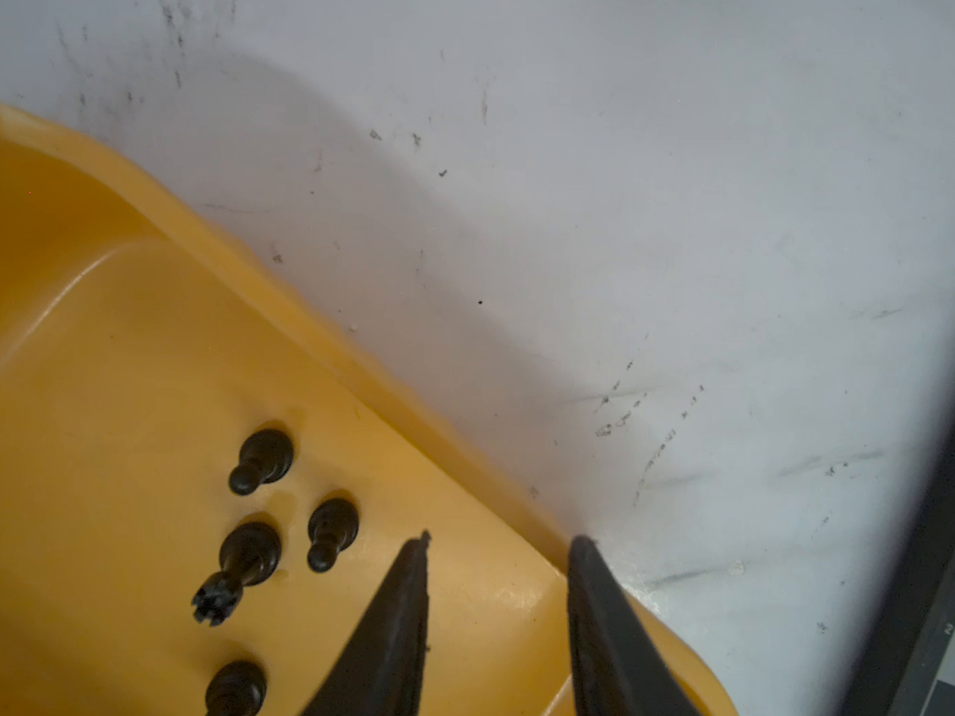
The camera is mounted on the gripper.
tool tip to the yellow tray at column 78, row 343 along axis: 0.058 meters
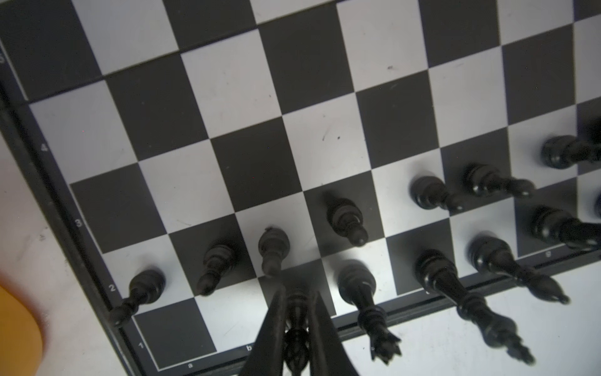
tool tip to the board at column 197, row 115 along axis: 0.040 meters
